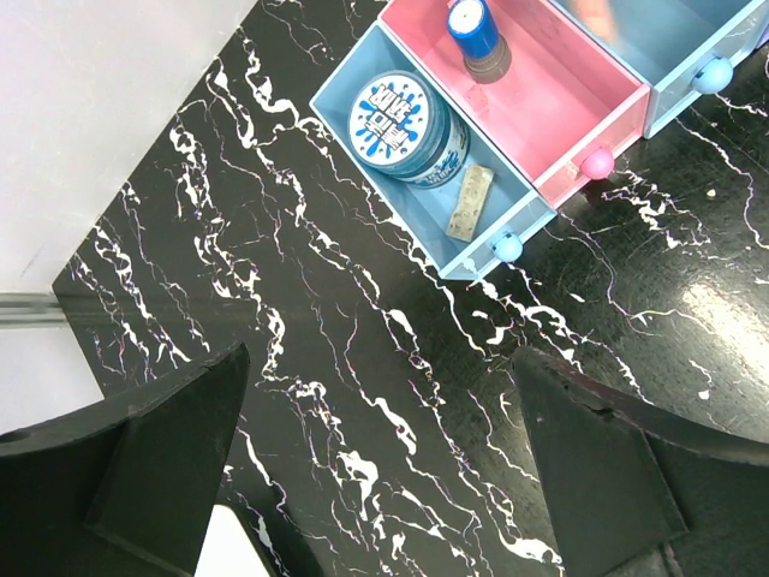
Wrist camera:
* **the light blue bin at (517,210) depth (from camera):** 266 mm
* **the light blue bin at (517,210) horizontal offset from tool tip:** 75 mm to the right
